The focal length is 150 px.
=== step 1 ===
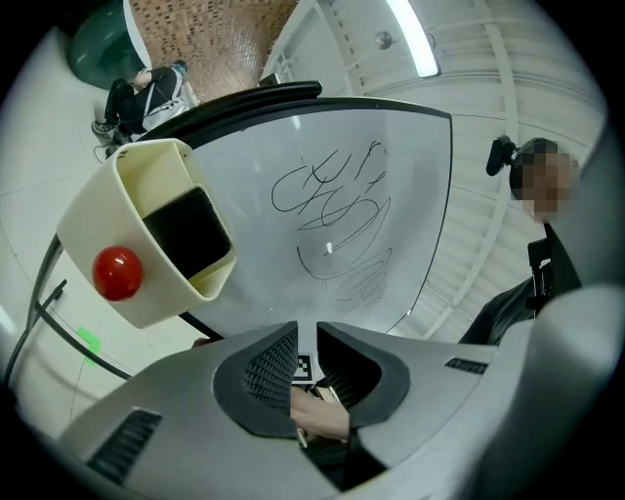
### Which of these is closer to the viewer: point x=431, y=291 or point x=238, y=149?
Looking at point x=431, y=291 and point x=238, y=149, the camera sits closer to point x=238, y=149.

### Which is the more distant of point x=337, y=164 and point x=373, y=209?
Of the pair point x=337, y=164 and point x=373, y=209, the one farther out is point x=373, y=209.

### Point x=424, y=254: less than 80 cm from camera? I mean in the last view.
Yep.

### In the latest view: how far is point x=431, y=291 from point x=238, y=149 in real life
Point x=431, y=291 lies at a distance from point x=238, y=149 of about 290.0 cm.

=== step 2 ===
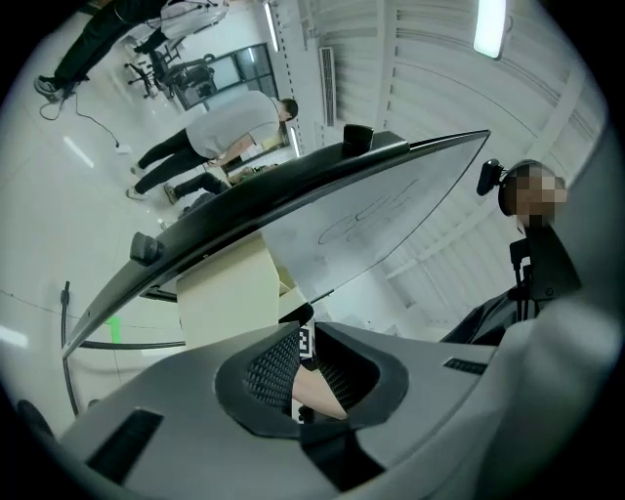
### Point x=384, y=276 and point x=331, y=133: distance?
The real-world distance between point x=384, y=276 and point x=331, y=133 is approximately 346.6 cm.

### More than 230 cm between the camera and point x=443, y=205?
Nope.

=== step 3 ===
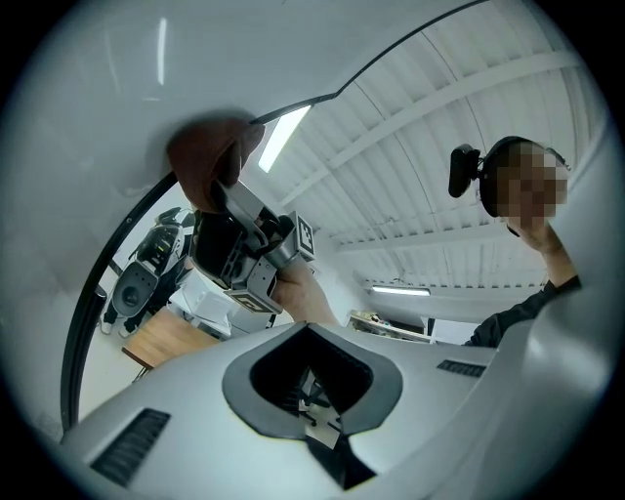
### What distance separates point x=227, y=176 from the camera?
The depth of point x=227, y=176 is 12.7 cm.

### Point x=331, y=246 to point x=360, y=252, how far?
From point x=331, y=246 to point x=360, y=252 it is 67.5 cm.

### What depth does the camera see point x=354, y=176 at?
The camera's distance to point x=354, y=176 comes out to 164.6 cm.

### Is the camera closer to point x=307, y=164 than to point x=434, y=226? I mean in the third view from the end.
Yep.

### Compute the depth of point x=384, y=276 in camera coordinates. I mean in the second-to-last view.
Point x=384, y=276 has a depth from the camera of 329.2 cm.

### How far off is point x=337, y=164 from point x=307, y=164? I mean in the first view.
The segment joining point x=307, y=164 and point x=337, y=164 has a length of 5.0 cm.

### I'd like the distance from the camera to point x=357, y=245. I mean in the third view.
The z-distance from the camera to point x=357, y=245 is 267.5 cm.

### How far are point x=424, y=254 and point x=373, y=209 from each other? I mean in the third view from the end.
In the real scene, point x=424, y=254 and point x=373, y=209 are separated by 47.4 cm, point to point.

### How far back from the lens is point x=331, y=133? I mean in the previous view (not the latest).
The scene depth at point x=331, y=133 is 267.9 cm.

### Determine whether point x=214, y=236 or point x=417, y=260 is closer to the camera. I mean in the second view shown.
In the depth comparison of point x=214, y=236 and point x=417, y=260, the closer one is point x=214, y=236.

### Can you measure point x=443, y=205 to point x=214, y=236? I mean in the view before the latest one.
The real-world distance between point x=443, y=205 and point x=214, y=236 is approximately 221.1 cm.

